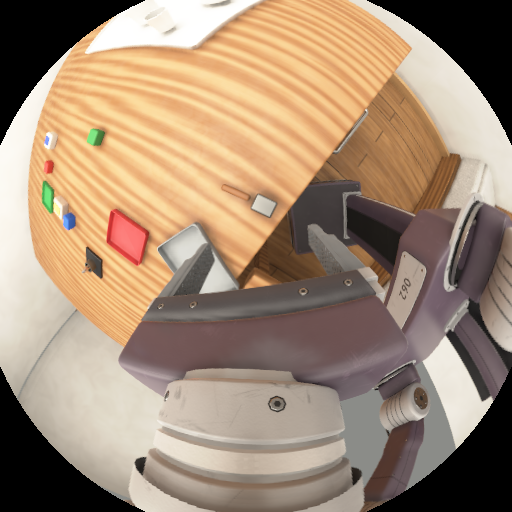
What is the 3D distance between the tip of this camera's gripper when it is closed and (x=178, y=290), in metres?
0.103

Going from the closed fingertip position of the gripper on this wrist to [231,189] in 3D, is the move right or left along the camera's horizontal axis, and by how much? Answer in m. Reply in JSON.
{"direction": "left", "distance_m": 0.057}

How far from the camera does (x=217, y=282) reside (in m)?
0.479

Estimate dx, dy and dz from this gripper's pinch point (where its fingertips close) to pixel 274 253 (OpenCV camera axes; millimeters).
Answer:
(133, -4, 1047)

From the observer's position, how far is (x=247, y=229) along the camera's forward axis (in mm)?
407

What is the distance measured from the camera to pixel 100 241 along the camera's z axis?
43.2 centimetres

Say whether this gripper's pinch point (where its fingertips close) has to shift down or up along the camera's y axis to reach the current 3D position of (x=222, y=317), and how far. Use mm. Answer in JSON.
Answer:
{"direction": "down", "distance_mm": 38}

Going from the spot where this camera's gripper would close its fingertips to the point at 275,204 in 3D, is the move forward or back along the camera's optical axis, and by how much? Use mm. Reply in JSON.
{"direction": "forward", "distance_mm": 156}

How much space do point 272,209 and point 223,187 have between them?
119 mm

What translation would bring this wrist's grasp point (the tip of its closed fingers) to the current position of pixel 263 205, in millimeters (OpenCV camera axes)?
(12, -93, 158)

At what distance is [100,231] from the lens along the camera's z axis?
41.4 cm

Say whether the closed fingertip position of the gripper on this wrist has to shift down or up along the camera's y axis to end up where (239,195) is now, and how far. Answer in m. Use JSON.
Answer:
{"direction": "up", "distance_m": 0.119}

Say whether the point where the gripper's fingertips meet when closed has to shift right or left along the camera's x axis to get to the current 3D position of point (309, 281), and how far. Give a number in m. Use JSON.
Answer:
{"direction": "right", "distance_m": 0.020}

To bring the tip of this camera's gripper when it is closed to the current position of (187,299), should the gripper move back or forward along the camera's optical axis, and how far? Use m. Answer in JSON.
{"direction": "back", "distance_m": 0.107}

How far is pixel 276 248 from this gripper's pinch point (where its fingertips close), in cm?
104.0

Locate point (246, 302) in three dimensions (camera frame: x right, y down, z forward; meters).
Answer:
(-0.004, 0.020, 0.069)

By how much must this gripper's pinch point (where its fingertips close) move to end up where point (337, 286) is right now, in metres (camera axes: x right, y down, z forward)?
(0.031, 0.027, -0.121)

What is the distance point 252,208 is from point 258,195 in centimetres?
3.1

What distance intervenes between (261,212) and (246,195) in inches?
2.04

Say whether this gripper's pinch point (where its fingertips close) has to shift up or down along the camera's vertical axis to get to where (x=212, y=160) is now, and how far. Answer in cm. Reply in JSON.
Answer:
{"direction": "up", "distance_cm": 20.4}
